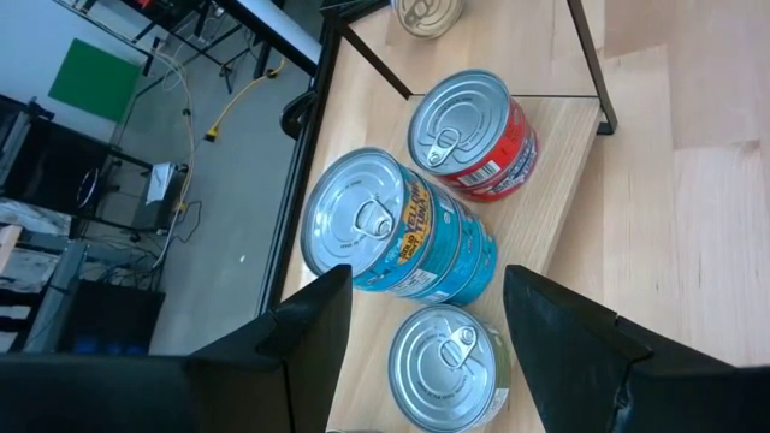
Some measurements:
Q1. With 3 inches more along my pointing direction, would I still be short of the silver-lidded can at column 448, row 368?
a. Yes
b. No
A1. a.

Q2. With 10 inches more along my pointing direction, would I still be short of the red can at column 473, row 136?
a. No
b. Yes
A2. a.

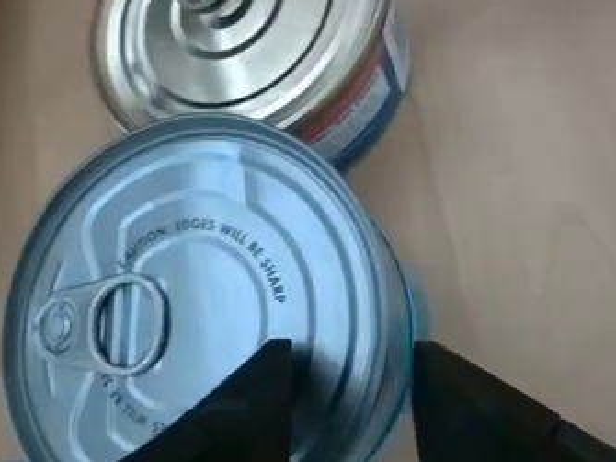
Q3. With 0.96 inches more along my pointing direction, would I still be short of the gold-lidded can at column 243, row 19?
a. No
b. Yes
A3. b.

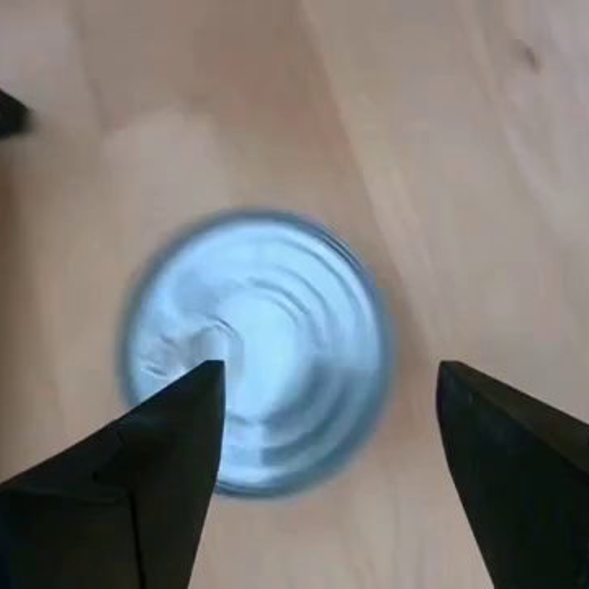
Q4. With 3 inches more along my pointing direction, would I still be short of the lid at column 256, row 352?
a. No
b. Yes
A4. a.

